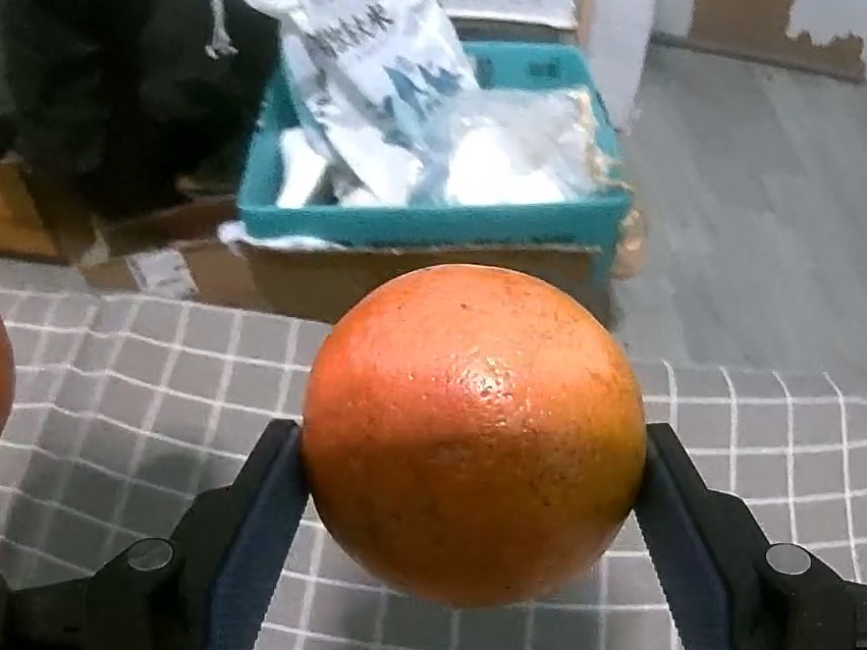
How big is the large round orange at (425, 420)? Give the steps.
True size ≈ 5.8 cm
Edge pixels: (308, 384), (637, 486)
Size in pixels = √((637 − 308)² + (486 − 384)²) = 344 px
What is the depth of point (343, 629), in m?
0.29
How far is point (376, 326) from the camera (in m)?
0.10
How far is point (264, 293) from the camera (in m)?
0.60
